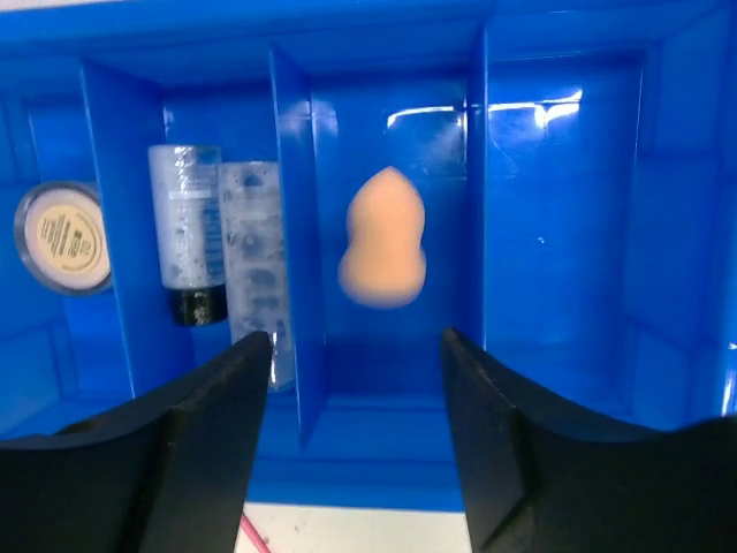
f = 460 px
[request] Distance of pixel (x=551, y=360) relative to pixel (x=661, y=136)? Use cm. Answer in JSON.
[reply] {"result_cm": 12.0}
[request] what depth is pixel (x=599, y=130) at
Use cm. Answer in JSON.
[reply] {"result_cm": 21.8}
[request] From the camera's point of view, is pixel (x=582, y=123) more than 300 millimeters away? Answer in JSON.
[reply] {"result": false}
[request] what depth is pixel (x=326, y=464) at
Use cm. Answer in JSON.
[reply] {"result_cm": 20.1}
